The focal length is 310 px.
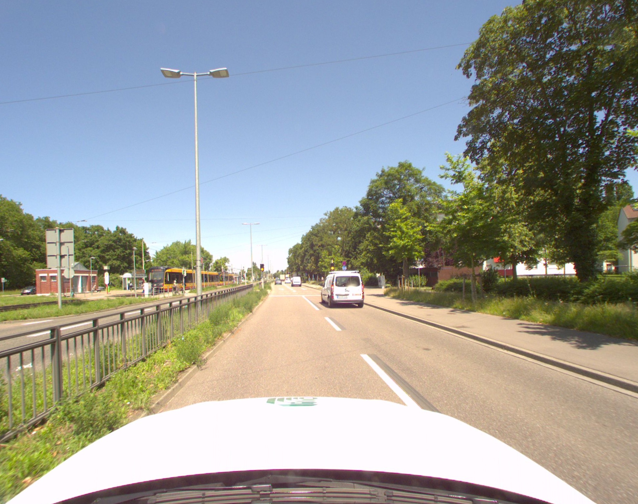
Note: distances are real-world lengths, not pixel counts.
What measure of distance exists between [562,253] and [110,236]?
280ft

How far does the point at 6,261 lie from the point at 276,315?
77.7 meters

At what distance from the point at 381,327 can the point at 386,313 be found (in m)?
4.02

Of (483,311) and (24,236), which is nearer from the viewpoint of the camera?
(483,311)

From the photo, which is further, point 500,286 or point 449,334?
point 500,286

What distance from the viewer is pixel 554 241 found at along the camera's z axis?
47.5ft

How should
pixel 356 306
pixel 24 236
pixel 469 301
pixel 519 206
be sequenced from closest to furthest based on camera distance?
pixel 469 301
pixel 356 306
pixel 519 206
pixel 24 236

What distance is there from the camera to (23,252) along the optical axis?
60.8 m

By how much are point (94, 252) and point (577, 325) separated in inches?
3283

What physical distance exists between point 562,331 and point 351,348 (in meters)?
5.13

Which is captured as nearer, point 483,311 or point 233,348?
point 233,348

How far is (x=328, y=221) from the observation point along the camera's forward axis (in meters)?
60.8

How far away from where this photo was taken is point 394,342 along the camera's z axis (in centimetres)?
726

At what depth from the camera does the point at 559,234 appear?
44.9ft

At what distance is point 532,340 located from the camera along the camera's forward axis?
23.0 feet

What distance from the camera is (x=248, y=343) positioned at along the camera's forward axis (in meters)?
7.10

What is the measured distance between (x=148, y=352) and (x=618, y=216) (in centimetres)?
11017

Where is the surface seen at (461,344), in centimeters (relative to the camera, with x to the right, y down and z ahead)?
(308, 203, 711)

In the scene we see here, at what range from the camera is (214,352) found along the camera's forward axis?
6112mm

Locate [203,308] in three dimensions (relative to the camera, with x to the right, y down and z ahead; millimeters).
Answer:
(-3638, 1740, 9335)

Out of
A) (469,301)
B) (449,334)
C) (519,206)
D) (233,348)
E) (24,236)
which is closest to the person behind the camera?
(233,348)

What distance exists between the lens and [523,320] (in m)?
9.63

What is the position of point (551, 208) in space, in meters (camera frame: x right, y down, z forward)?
(10.38, -1.87, 15.62)
